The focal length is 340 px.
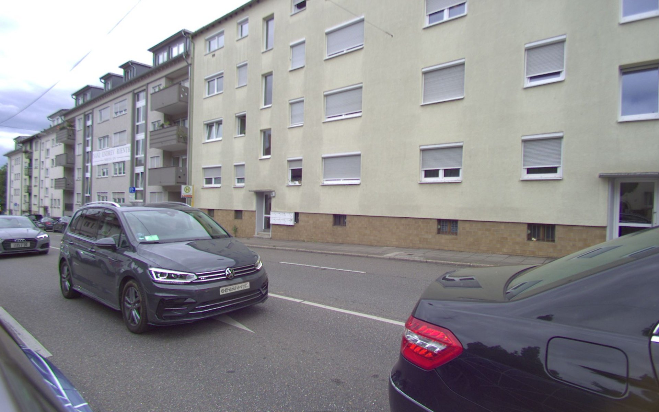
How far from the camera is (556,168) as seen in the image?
35.0 ft

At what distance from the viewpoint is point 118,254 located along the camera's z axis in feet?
14.4

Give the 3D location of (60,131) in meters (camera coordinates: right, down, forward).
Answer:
(-31.32, -8.44, 40.68)

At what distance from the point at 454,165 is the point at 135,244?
10939 millimetres

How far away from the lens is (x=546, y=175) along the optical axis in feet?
35.0

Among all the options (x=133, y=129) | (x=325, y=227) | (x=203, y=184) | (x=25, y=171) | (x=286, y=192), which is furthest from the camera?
(x=25, y=171)

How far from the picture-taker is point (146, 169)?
2807 cm

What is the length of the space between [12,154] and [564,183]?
80.6 meters

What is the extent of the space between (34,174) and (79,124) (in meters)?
20.2

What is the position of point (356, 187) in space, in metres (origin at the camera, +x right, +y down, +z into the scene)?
(1.41, -0.74, 14.94)

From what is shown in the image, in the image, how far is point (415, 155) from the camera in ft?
43.5

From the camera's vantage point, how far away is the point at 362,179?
1475cm

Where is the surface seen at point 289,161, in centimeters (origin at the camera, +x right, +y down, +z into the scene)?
(-183, -220, 1768)

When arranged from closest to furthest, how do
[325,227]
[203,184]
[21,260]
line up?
[21,260], [325,227], [203,184]

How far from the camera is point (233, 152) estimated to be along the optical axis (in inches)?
810

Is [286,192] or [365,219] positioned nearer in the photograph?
[365,219]

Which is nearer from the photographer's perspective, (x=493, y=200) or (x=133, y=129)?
(x=493, y=200)

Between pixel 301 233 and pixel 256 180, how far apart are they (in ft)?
14.4

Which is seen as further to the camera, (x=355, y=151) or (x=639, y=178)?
(x=355, y=151)

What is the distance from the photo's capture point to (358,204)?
48.7 ft

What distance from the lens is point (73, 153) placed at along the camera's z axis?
141 feet

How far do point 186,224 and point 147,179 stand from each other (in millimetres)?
22011

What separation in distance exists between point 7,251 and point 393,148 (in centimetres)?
1404
